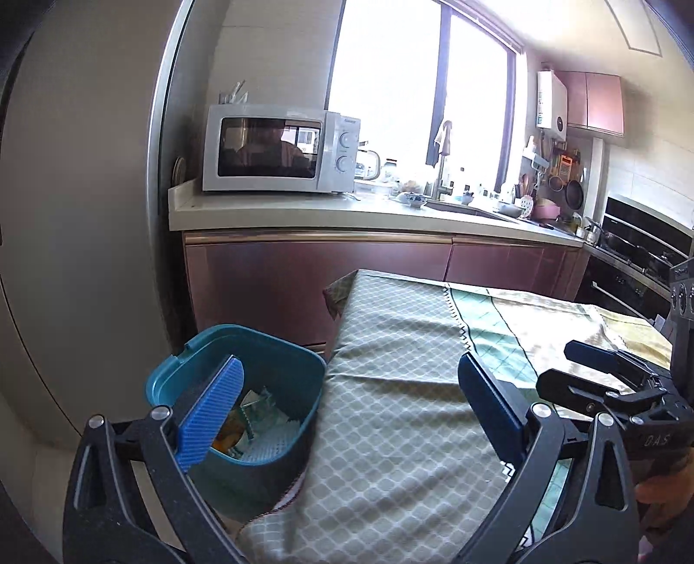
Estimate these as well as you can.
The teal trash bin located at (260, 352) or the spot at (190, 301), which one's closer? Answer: teal trash bin located at (260, 352)
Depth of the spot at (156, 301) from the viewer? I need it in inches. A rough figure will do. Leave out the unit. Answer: 16
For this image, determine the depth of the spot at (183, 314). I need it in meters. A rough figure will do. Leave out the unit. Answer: 0.57
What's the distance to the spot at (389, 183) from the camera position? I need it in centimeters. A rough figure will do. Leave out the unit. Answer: 116
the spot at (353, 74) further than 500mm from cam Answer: Yes
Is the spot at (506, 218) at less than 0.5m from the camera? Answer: No
